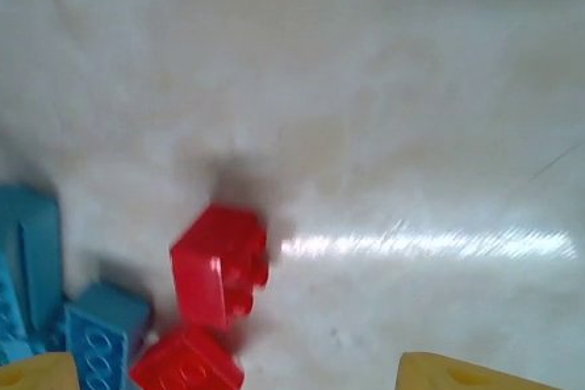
Turning the photo upside down by spinning it 180 degrees, on which side would the blue brick seen at column 109, row 321 appear, left or right? right
To tow the blue brick seen at column 109, row 321 further from the centre of the photo, which side of it should the rope be tied to, right or left? left
